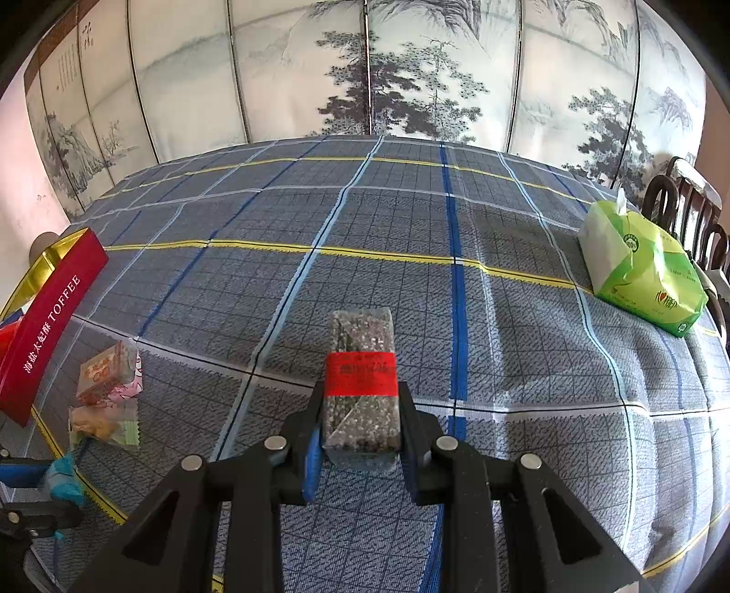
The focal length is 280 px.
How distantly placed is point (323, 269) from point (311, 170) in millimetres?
203

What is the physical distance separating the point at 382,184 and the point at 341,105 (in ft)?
2.340

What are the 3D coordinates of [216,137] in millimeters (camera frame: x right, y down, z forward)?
(-579, -724, 859)

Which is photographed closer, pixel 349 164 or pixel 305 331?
pixel 305 331

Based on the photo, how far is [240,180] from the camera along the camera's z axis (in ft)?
1.054

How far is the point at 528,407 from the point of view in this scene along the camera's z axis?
0.115m

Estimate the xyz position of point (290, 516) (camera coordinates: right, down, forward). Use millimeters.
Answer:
(-28, 83, 92)

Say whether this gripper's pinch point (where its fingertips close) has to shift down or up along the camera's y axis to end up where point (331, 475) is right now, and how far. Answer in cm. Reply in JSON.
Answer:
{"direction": "down", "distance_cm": 3.1}

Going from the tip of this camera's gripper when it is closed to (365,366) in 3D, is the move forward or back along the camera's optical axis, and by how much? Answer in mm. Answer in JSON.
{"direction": "back", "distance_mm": 29}

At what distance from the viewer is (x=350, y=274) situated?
18.4 centimetres

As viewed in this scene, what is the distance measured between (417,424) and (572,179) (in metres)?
0.531

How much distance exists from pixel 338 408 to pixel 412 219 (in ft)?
0.612

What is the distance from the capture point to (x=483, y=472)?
0.062 m

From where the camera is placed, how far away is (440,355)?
0.462 feet

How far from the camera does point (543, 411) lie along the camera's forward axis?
11.1cm

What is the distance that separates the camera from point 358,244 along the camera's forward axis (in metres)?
0.206

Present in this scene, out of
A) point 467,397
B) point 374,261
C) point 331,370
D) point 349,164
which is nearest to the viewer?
point 331,370

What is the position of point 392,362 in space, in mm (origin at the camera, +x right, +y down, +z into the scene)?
(12, 17, 101)

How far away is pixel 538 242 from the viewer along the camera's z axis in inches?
8.18

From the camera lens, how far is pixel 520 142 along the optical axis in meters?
0.729

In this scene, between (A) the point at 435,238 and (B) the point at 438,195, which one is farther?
(B) the point at 438,195

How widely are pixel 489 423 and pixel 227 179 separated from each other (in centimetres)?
41.2

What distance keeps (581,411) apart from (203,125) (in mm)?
1309

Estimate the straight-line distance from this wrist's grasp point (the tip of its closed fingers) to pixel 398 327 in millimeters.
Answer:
44

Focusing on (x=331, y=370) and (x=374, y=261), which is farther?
(x=374, y=261)

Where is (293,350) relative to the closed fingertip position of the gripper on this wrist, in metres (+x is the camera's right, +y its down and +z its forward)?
(-0.037, -0.018, 0.017)

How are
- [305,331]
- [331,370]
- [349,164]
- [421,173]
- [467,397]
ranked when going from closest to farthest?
[331,370], [467,397], [305,331], [421,173], [349,164]
